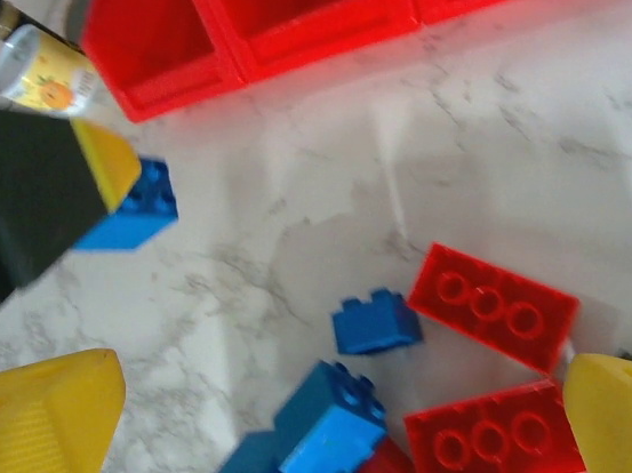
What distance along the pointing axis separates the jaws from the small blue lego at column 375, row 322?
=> 8.9 cm
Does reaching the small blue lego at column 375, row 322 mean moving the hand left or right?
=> right
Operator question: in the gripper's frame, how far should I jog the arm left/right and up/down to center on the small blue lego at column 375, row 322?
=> 1.3 cm right / 5.9 cm down
